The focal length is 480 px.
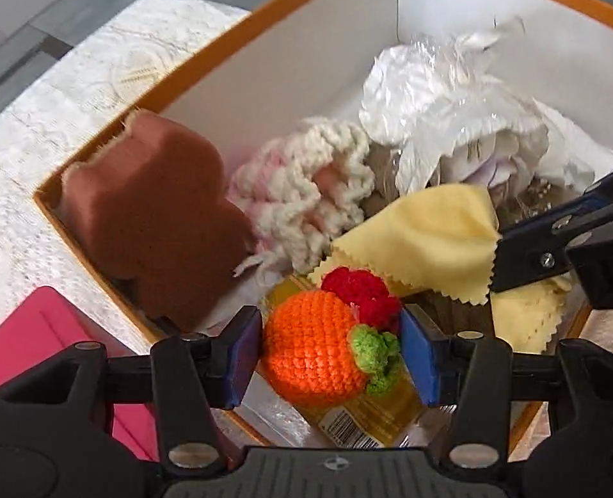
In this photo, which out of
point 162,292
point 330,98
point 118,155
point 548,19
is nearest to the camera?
point 118,155

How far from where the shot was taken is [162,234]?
0.213 metres

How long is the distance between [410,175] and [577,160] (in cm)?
11.4

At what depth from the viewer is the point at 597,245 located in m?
0.092

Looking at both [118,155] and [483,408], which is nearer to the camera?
[483,408]

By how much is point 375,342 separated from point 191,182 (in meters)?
0.121

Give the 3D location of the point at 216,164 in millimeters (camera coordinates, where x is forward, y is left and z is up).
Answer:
(219, 42, 39)

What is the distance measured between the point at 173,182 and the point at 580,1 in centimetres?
26.0

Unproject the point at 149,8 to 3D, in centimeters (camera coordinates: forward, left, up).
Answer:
(44.9, 17.4, 25.5)

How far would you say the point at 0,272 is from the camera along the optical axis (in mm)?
306

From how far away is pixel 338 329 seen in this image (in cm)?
13.5

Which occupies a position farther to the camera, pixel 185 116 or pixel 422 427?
pixel 185 116

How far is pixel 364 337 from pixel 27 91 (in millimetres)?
449

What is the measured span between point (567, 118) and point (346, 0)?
18.0 centimetres

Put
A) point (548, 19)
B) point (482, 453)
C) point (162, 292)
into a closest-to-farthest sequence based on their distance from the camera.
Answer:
point (482, 453) < point (162, 292) < point (548, 19)

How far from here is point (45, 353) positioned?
0.144 m

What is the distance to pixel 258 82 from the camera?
27.0 centimetres

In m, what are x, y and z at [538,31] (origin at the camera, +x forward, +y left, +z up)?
(0.270, -0.155, 0.144)

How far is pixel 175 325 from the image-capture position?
0.829 ft

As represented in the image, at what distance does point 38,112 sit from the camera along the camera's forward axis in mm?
388

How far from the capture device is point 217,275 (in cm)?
25.3

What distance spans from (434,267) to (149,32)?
15.70 inches

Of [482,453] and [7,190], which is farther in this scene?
[7,190]
